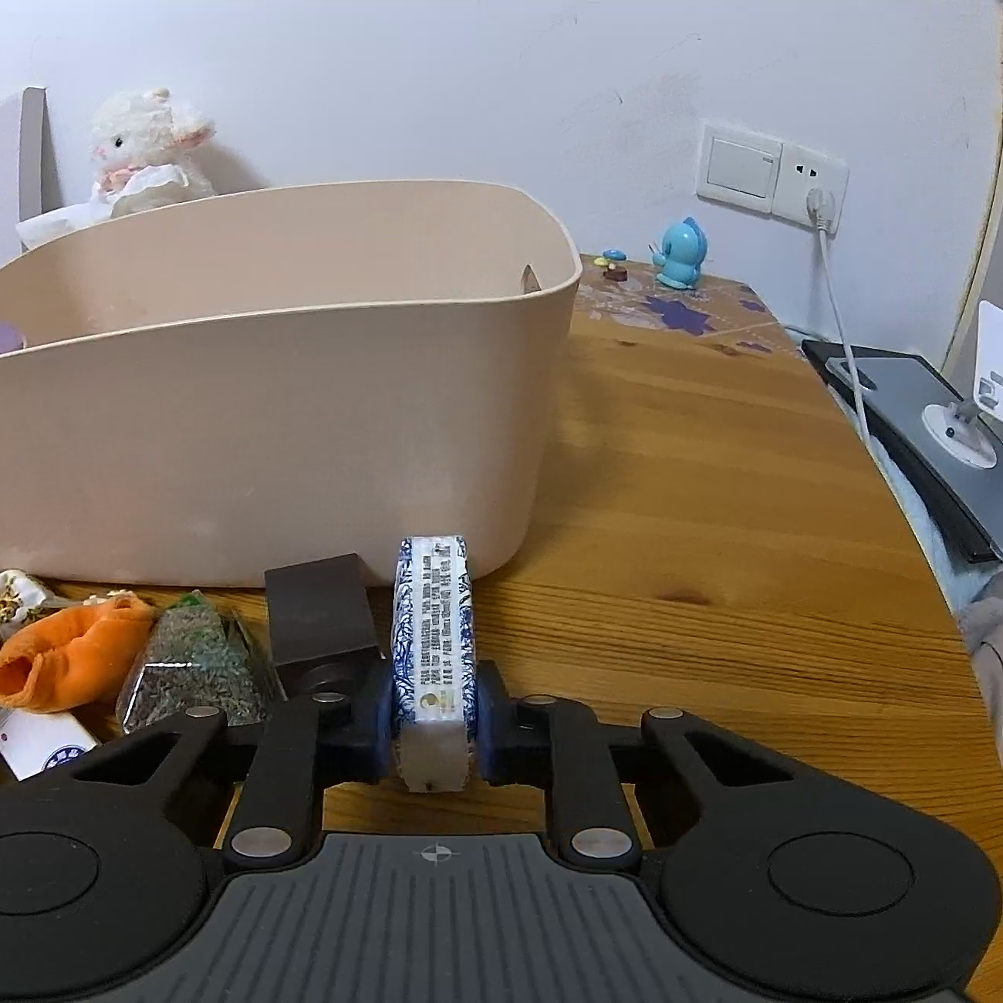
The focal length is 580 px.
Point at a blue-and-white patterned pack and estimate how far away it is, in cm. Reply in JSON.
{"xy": [432, 641], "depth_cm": 13.2}
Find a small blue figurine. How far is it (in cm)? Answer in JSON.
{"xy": [677, 251], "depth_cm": 45.5}
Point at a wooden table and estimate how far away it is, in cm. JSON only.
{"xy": [693, 494], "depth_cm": 26.1}
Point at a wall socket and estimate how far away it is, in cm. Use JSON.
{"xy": [809, 180], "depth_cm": 41.9}
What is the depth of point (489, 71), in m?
0.421
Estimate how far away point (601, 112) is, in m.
0.433
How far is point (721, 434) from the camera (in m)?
0.299
